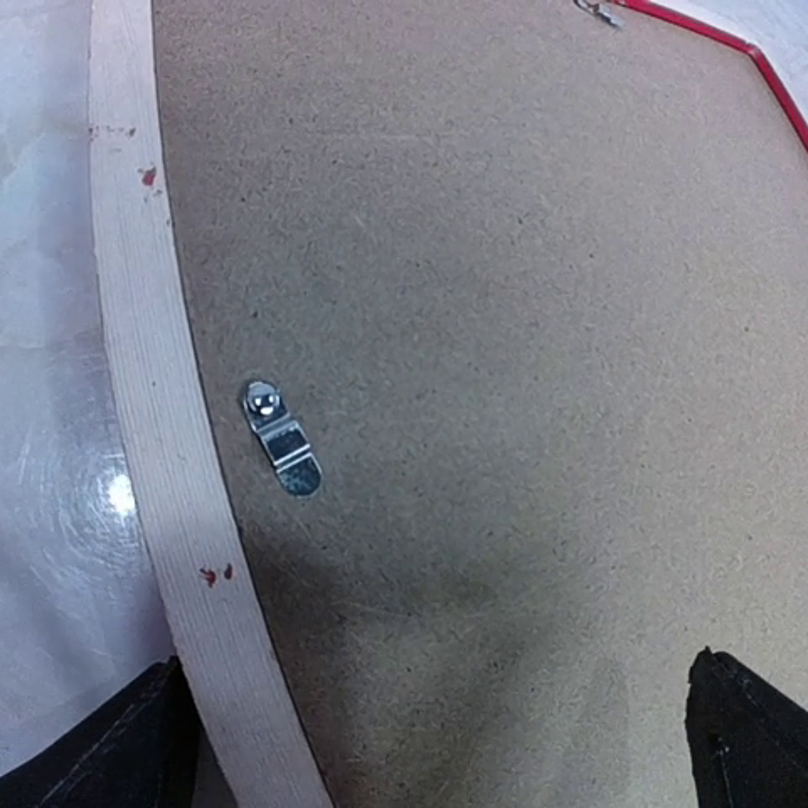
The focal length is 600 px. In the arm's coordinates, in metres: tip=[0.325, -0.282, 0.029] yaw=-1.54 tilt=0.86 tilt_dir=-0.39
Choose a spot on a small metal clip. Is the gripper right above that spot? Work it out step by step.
Small metal clip: at (283, 438)
Where the gripper would land: (396, 683)
Error right in the image ~ -0.023 m
Error up in the image ~ 0.050 m
Image right, in the arm's axes = (cos(yaw), sin(yaw)) = (cos(-1.54), sin(-1.54)) = (0.031, -1.000)
Image up, in the arm's axes = (-sin(yaw), cos(yaw)) = (1.000, 0.031)
Move = error right * image right + error up * image up = -0.023 * (0.031, -1.000) + 0.050 * (1.000, 0.031) = (0.049, 0.025) m
New position = tip + move = (0.325, -0.282) + (0.049, 0.025) = (0.374, -0.257) m
Distance to move = sqrt(0.049**2 + 0.025**2) = 0.055 m
Lined up (within 0.02 m)? 0.055 >= 0.02, so no
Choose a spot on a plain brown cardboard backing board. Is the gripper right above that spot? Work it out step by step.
Plain brown cardboard backing board: at (515, 243)
Where the gripper would land: (396, 683)
Error right in the image ~ 0.034 m
Error up in the image ~ 0.108 m
Image right, in the arm's axes = (cos(yaw), sin(yaw)) = (cos(-1.54), sin(-1.54)) = (0.031, -1.000)
Image up, in the arm's axes = (-sin(yaw), cos(yaw)) = (1.000, 0.031)
Move = error right * image right + error up * image up = 0.034 * (0.031, -1.000) + 0.108 * (1.000, 0.031) = (0.109, -0.031) m
New position = tip + move = (0.325, -0.282) + (0.109, -0.031) = (0.434, -0.313) m
Distance to move = sqrt(0.109**2 + (-0.031)**2) = 0.113 m
Lined up (within 0.02 m)? 0.113 >= 0.02, so no
